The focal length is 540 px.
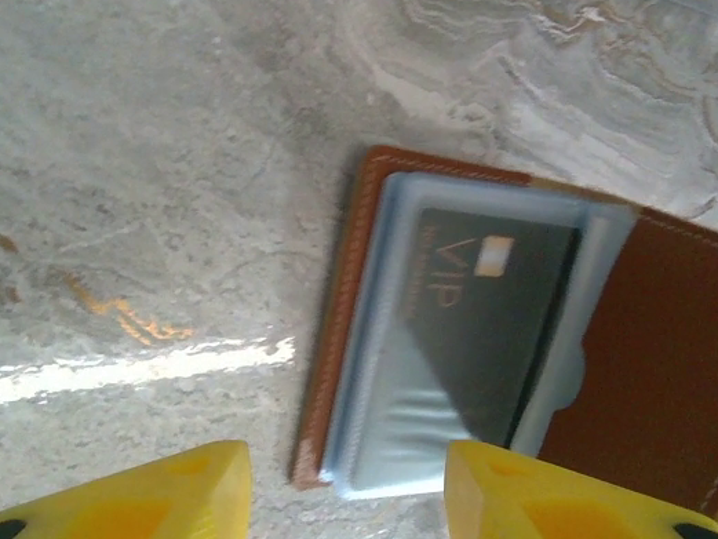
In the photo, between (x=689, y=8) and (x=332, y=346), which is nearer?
(x=332, y=346)

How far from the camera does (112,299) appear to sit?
119mm

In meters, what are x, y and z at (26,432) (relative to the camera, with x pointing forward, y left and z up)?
(0.118, 0.075, -0.037)

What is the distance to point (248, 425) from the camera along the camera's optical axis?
14.9 centimetres

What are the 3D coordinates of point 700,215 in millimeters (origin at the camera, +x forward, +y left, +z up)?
(240, -150, 24)

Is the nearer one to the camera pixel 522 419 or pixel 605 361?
pixel 605 361

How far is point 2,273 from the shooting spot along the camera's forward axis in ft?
0.347

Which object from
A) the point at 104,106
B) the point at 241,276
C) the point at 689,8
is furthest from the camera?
the point at 689,8

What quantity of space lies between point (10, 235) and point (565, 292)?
0.134 metres

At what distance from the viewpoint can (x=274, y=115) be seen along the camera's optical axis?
4.95 inches

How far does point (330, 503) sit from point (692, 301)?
12.1 centimetres

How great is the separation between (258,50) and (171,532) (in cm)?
9.8

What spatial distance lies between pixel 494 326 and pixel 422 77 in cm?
7.0

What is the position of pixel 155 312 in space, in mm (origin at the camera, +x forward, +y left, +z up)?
(125, 48, -10)

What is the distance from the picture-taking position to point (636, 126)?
0.197 metres

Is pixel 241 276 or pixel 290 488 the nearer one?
pixel 241 276

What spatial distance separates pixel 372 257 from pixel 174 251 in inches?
1.95

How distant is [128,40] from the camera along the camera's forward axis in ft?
0.346

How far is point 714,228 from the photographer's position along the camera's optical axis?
0.251 metres

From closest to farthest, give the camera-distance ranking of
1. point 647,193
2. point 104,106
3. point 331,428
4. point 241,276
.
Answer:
1. point 104,106
2. point 241,276
3. point 331,428
4. point 647,193

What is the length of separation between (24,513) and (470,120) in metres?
0.139

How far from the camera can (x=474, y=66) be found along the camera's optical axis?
0.152 m

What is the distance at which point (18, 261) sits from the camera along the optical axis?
0.107m
